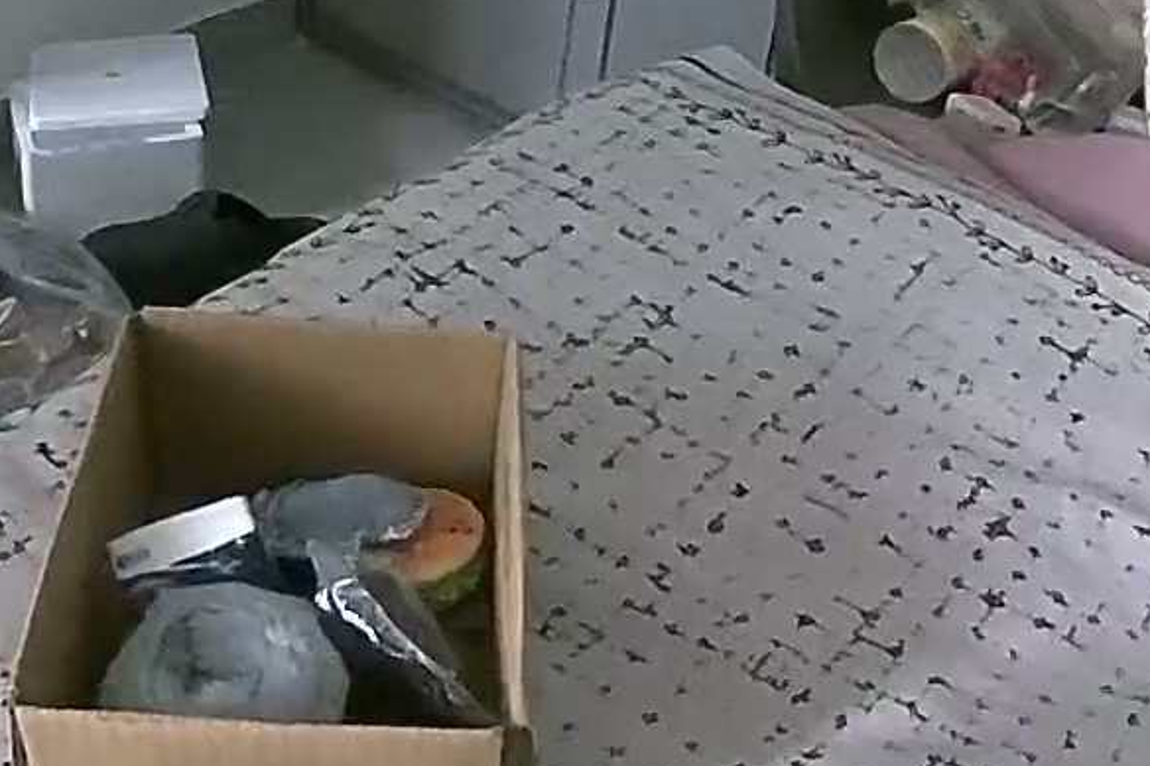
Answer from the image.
Moving the white bin at x=109, y=113 away from the photo's centre by pushing: which side is the pusher on, right or left?
Answer:
Right.
Sharing only one half of the picture, right or left, which half would mostly show the patterned bed cover at x=1011, y=556?
Answer:
Right.
